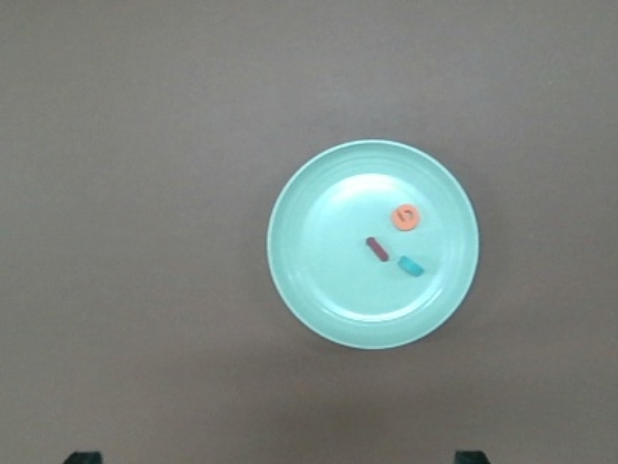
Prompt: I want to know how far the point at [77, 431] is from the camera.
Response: 0.617m

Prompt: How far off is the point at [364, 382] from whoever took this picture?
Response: 0.589m

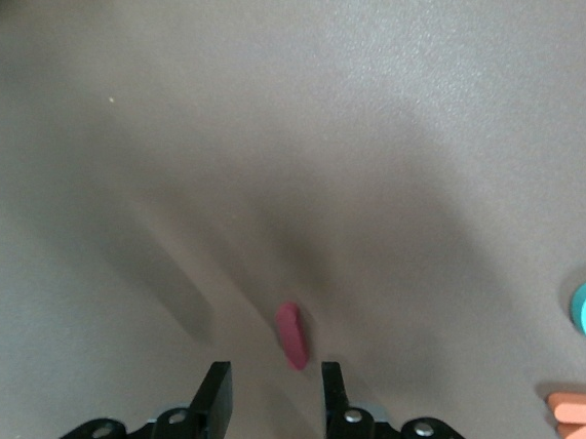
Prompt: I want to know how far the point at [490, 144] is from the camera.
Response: 0.138m

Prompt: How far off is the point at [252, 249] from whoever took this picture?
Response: 0.163m

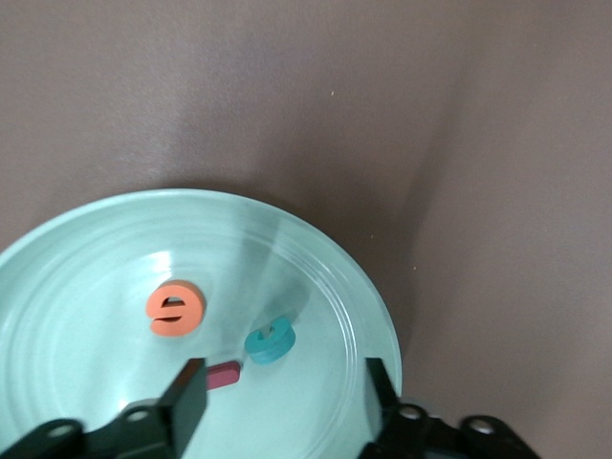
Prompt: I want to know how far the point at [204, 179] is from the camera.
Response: 0.169m

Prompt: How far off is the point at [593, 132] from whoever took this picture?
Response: 0.193m

